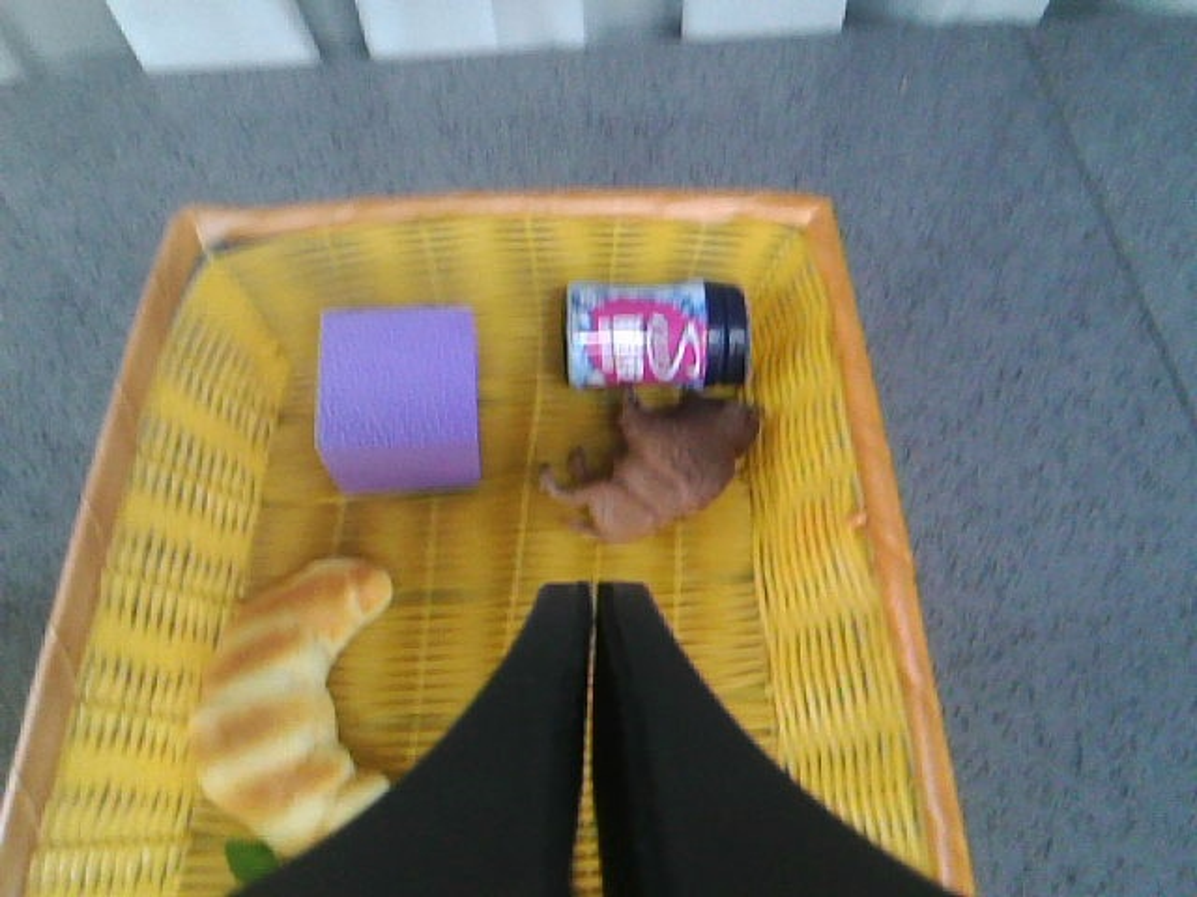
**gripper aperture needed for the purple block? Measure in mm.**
roughly 60 mm

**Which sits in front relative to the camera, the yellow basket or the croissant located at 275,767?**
the croissant

